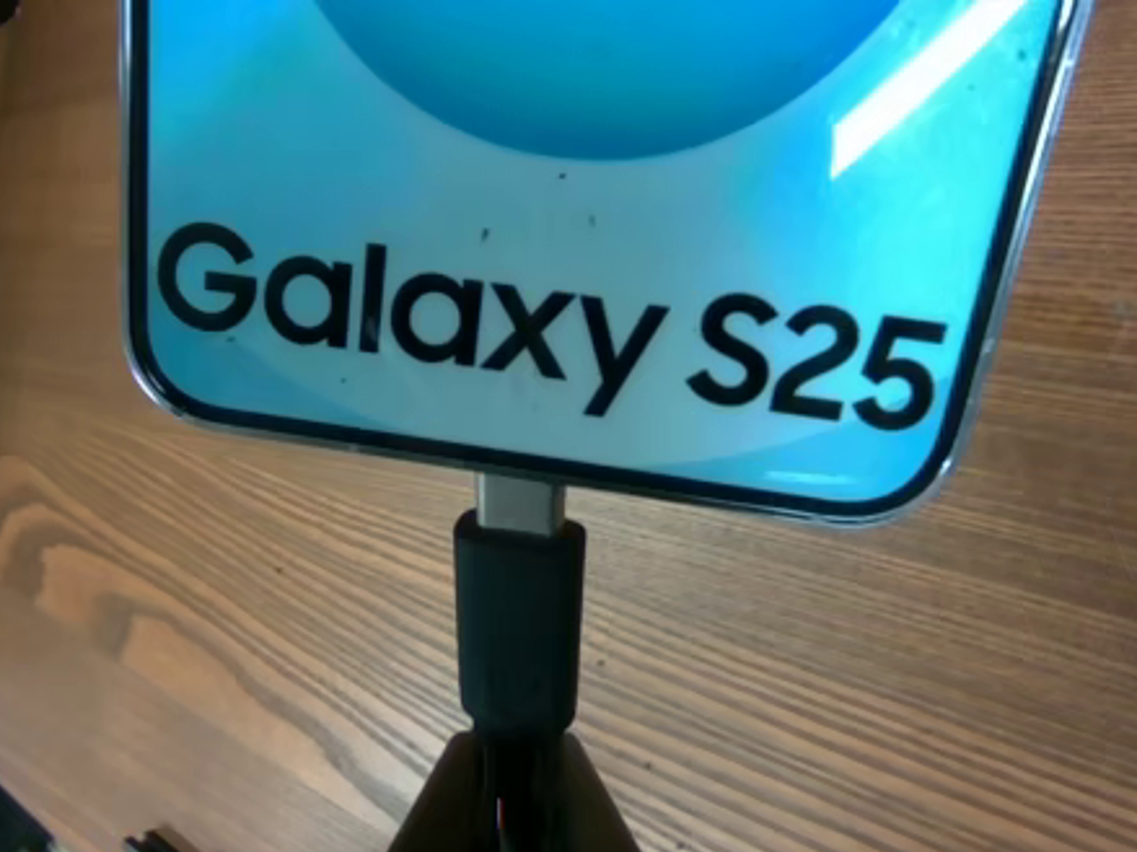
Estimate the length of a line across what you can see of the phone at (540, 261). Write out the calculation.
Actual size ≈ 6.9 cm
Edge pixels: (128, 261), (1016, 261)
Apparent size = 1016 - 128 = 888 px
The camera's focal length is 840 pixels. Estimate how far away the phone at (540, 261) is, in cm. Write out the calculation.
Depth = focal length · actual size / apparent size = 840 · 6.9 / 888 = 6.5 cm
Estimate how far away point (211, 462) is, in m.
0.500
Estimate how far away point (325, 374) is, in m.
0.070
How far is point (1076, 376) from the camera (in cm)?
25.3
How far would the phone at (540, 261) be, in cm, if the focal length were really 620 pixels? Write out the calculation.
Depth = focal length · actual size / apparent size = 620 · 6.9 / 888 = 4.8 cm
